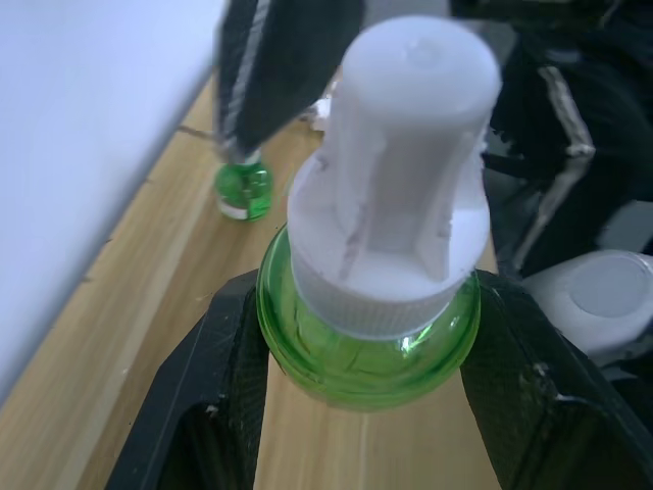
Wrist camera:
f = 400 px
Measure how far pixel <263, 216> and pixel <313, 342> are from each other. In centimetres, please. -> Best guess: 27.0 cm.
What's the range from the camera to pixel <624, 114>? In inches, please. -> The depth is 32.6 in.
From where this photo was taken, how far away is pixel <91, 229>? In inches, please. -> That's 12.5 in.
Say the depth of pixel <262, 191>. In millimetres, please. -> Approximately 300 mm.
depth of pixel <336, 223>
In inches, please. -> Roughly 2.2 in.
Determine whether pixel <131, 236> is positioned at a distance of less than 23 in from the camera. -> Yep.
